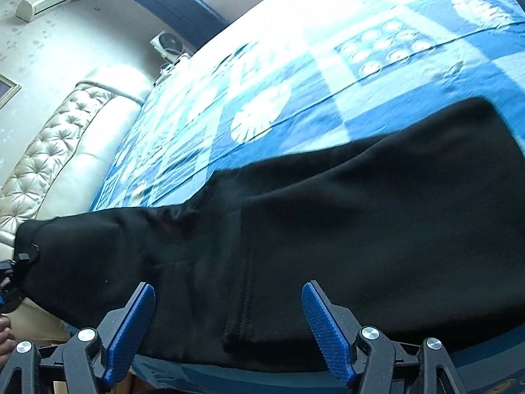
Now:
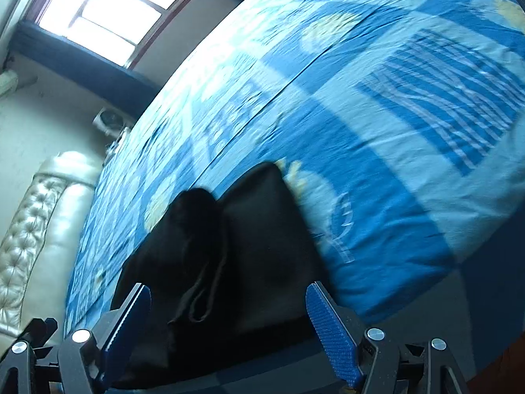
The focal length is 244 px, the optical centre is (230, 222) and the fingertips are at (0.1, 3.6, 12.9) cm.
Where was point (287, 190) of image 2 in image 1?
[512, 136]
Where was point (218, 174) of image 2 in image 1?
[378, 92]
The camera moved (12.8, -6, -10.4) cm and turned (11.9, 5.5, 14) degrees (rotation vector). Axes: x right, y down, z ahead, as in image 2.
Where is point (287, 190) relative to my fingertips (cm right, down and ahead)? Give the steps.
Same point in image 1: (512, 136)
Lens distortion: too large to triangulate
Estimated depth ≈ 21.0 cm
Right of the camera = (x - centre x) * depth / focal length = (287 - 230) * 21.0 / 244 = 4.9 cm
Down from the camera = (y - centre y) * depth / focal length = (190 - 222) * 21.0 / 244 = -2.8 cm
From the fingertips = (right, down, depth) - fingertips = (4.9, -2.8, 21.0) - (0.1, 3.6, 12.9) = (4.8, -6.4, 8.1) cm
Between the fingers? no
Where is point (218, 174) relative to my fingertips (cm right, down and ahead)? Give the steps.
Same point in image 1: (378, 92)
Lens distortion: too large to triangulate
Estimated depth ≈ 35.7 cm
Right of the camera = (x - centre x) * depth / focal length = (218 - 230) * 35.7 / 244 = -1.8 cm
Down from the camera = (y - centre y) * depth / focal length = (174 - 222) * 35.7 / 244 = -7.0 cm
From the fingertips = (right, down, depth) - fingertips = (-1.8, -7.0, 35.7) - (0.1, 3.6, 12.9) = (-1.9, -10.6, 22.8) cm
Between the fingers? no
